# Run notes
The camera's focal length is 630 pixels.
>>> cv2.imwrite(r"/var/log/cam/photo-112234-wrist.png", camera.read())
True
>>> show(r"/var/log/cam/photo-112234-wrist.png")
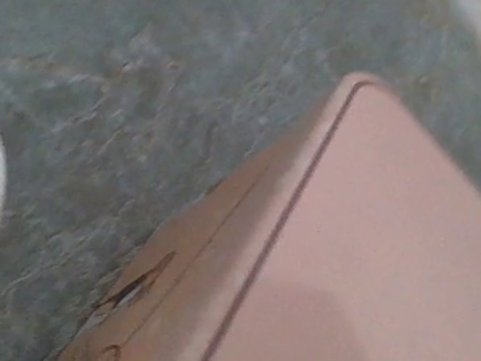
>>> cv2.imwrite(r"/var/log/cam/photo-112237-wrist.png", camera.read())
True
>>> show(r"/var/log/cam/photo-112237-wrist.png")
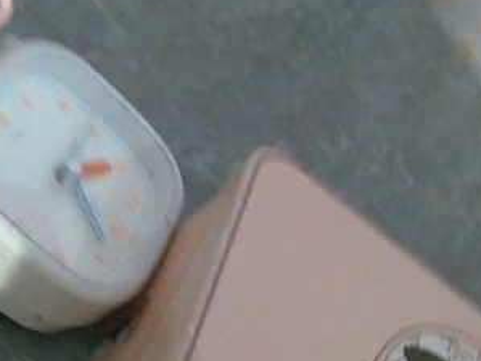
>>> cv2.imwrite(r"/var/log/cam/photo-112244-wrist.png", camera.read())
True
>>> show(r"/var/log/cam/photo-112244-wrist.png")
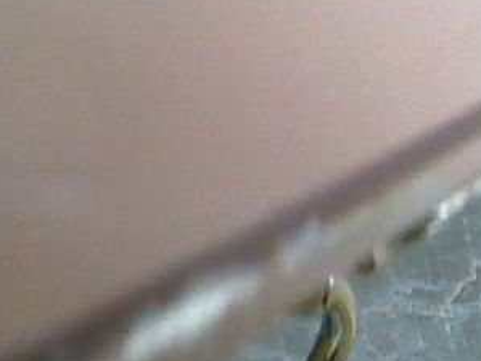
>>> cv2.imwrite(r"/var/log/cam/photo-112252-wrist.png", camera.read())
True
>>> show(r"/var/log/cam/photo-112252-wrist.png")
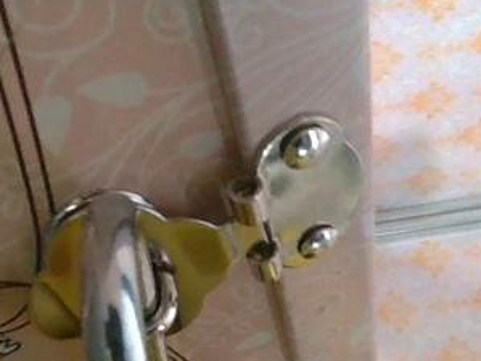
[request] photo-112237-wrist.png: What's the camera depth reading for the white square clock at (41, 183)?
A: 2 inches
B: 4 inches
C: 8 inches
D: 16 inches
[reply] C: 8 inches
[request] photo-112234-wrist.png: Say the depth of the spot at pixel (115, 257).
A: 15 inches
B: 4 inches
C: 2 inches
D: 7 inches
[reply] D: 7 inches
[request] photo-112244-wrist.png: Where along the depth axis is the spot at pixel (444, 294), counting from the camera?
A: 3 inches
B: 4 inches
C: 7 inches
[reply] C: 7 inches
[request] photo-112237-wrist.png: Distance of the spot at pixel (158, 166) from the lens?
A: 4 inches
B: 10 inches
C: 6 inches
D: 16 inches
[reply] B: 10 inches
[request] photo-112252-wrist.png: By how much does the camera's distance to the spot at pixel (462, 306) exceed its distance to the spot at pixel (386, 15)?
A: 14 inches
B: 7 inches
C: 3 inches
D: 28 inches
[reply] B: 7 inches
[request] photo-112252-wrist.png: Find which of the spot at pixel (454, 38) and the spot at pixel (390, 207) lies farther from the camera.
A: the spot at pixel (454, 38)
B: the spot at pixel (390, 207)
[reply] B: the spot at pixel (390, 207)
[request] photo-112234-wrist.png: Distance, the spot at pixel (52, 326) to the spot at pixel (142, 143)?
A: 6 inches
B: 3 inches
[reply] B: 3 inches
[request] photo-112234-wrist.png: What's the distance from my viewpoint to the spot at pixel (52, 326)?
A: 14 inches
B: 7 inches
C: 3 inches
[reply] B: 7 inches
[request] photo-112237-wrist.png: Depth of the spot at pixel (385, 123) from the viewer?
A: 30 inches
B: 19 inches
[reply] B: 19 inches
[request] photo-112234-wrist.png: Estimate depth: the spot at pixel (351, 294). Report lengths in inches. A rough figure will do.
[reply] 5 inches
